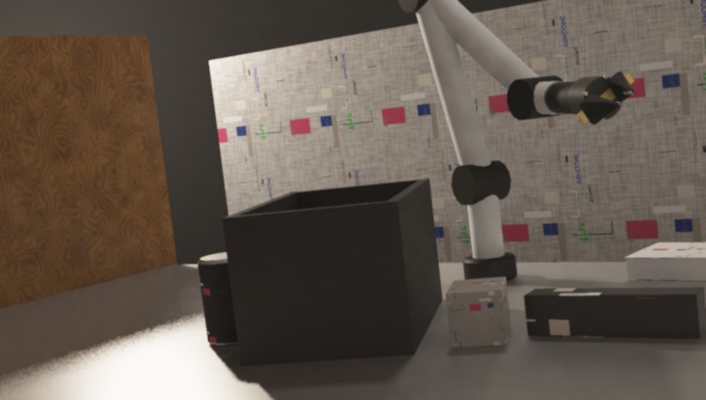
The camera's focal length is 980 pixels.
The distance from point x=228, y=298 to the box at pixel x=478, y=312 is 0.3 m.
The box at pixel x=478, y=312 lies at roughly 1.1 m from the camera.
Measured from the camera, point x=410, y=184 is 1.3 m away.
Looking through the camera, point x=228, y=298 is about 1.2 m away.
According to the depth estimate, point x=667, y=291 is 1.0 m from the camera.
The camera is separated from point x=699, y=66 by 1.6 m.
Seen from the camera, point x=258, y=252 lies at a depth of 1.1 m.
